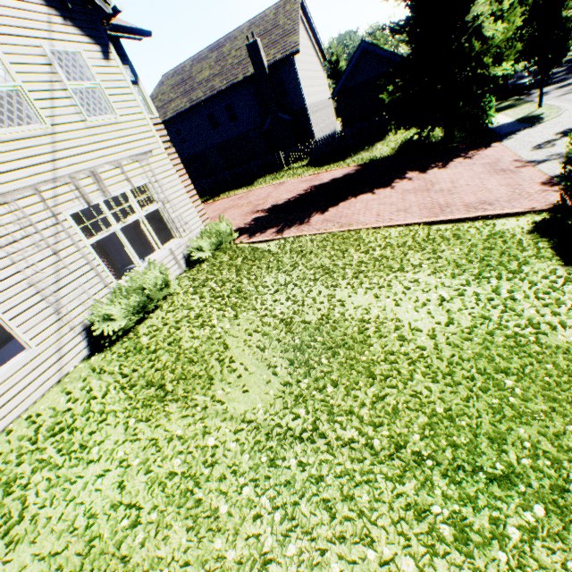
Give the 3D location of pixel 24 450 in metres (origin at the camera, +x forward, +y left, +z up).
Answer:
(4.52, 4.13, -2.60)

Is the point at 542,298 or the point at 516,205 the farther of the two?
the point at 516,205

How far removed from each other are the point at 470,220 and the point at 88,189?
10.2 m

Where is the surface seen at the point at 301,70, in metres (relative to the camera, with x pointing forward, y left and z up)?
(22.70, -1.24, 17.13)

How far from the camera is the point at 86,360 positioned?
20.9 feet

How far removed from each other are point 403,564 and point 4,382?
6.73 metres

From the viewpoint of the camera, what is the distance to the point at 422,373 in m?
4.21

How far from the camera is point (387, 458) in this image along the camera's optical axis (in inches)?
133

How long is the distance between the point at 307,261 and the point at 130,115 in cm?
656

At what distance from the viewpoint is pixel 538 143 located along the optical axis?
39.7 feet

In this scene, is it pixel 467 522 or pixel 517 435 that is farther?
pixel 517 435

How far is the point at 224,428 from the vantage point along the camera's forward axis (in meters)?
4.21

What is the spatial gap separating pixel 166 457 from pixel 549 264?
24.7 ft

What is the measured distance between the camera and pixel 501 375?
13.0 ft

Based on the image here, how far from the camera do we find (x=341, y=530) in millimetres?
2924

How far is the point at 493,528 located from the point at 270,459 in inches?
93.2

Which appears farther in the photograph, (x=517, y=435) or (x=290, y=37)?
(x=290, y=37)

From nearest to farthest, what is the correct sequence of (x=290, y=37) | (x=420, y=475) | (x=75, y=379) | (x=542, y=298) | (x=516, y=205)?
(x=420, y=475), (x=542, y=298), (x=75, y=379), (x=516, y=205), (x=290, y=37)

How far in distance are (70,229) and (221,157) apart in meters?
23.8

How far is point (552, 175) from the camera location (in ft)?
30.5

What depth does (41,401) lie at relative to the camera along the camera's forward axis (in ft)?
18.3

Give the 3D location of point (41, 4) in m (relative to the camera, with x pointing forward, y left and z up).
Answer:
(6.46, 5.52, 6.37)

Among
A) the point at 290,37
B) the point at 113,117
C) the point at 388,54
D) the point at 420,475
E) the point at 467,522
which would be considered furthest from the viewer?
the point at 290,37
